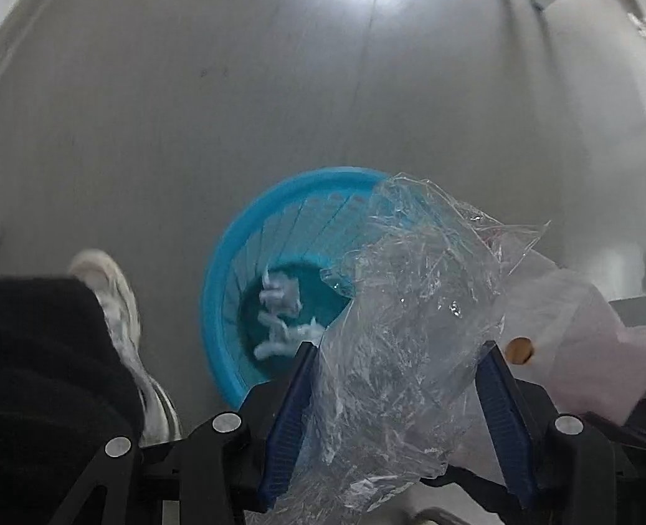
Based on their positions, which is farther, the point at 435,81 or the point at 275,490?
the point at 435,81

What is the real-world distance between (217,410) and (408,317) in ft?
1.564

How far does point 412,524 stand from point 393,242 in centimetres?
62.1

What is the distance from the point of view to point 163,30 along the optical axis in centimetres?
57.2

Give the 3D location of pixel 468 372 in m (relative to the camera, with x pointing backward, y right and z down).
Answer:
(-0.104, 0.042, 0.033)

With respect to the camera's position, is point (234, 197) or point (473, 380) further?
point (234, 197)

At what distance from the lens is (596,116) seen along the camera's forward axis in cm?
91.3

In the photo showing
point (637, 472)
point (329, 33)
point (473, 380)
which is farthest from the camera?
point (329, 33)

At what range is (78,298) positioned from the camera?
0.312 m

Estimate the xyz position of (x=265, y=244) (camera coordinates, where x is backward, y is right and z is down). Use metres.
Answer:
(-0.417, -0.063, -0.020)

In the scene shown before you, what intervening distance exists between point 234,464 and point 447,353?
0.220 ft

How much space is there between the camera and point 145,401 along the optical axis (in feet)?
1.326

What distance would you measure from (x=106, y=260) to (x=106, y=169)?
6.17 inches

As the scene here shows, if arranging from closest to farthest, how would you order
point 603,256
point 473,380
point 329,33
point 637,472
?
point 637,472 < point 473,380 < point 329,33 < point 603,256

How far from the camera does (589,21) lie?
3.525 ft

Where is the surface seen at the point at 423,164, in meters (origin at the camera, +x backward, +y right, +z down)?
(-0.677, 0.182, -0.181)

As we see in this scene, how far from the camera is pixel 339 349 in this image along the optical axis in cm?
10.7

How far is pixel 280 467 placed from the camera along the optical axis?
7.6 cm

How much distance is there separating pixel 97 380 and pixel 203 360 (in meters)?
0.241

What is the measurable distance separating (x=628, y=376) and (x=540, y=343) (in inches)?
1.86

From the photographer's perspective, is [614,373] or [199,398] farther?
[199,398]

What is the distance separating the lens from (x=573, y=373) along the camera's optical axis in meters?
0.144

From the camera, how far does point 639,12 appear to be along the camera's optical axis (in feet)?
4.443
